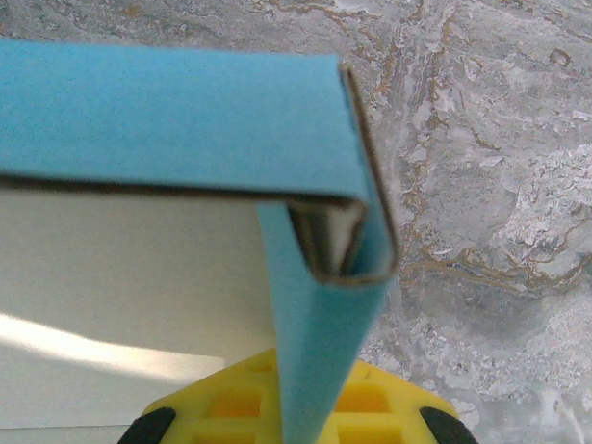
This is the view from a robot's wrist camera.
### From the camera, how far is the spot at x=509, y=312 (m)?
About 0.188 meters

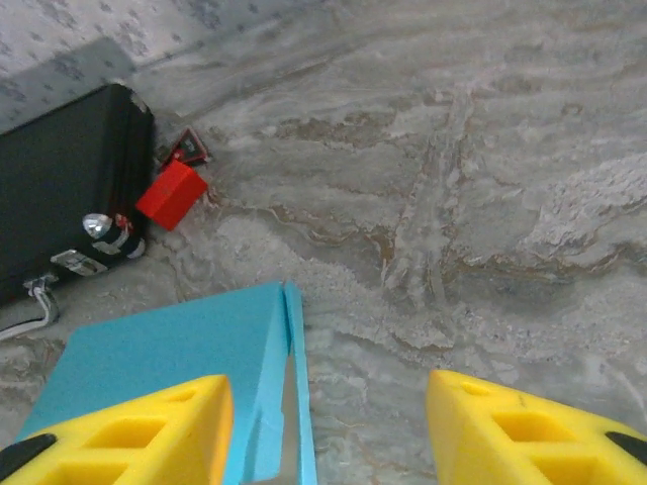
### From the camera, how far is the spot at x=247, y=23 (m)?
About 0.515 meters

